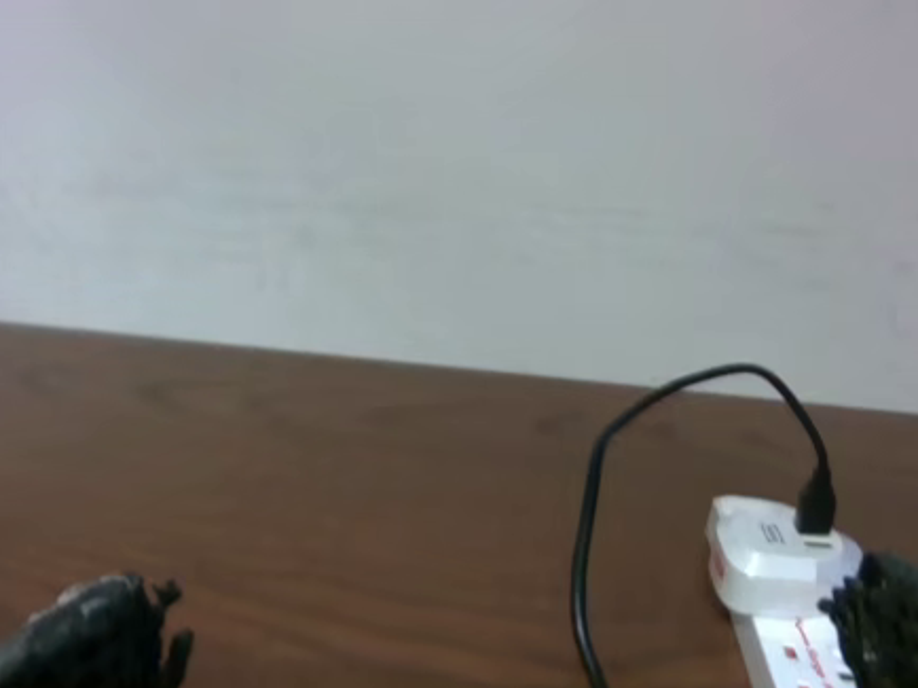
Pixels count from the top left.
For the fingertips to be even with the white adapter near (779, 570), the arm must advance 19.2 cm.
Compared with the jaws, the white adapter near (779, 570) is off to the right.
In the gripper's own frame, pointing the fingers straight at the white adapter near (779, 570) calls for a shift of 14.2 cm to the right and 15.1 cm down.
